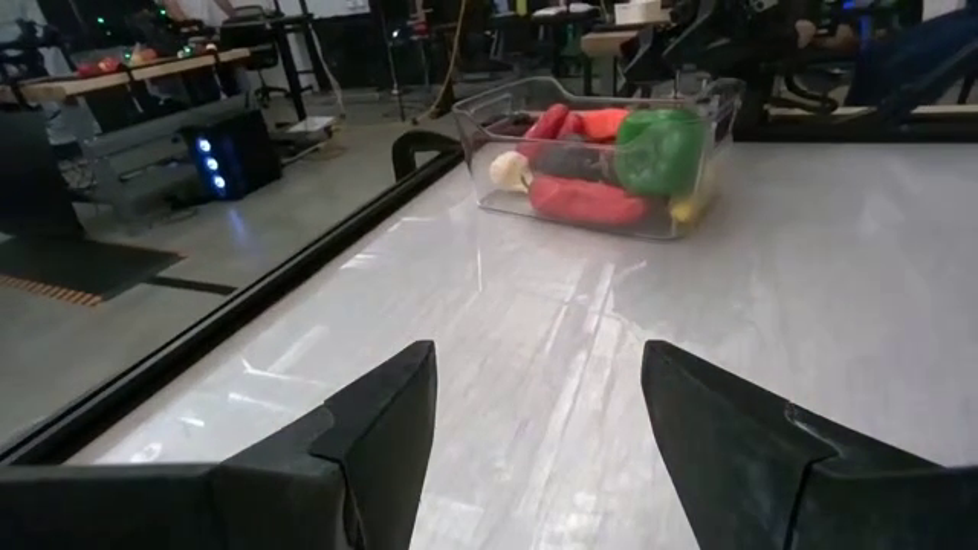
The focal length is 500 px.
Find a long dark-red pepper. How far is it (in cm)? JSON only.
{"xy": [582, 200], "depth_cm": 46.8}
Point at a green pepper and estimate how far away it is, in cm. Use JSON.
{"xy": [660, 132], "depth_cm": 40.2}
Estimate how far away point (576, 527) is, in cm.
23.1
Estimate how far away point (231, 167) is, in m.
2.973
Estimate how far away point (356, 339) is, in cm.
37.3
